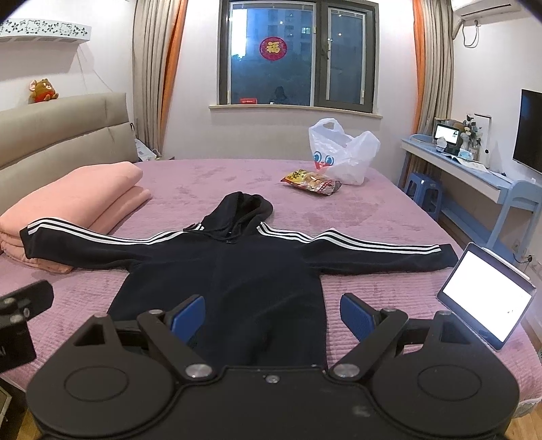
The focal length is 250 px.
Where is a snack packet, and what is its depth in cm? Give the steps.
Position in the image: (309, 180)
Edges: (289, 174), (336, 190)
Apparent size = √((336 - 289)² + (190 - 174)²) = 50 px
Real size ≈ 24.3 cm
Distance from the camera = focal length · real size / apparent size = 250 · 24.3 / 50 = 121.5 cm
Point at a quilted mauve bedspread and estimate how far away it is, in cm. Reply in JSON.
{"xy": [187, 190], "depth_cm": 118.0}
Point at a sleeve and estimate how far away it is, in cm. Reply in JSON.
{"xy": [332, 253], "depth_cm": 69.2}
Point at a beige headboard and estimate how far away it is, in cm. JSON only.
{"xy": [68, 138], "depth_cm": 105.0}
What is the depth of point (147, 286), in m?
0.558
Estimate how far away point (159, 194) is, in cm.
113.5
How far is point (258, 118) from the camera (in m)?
2.183
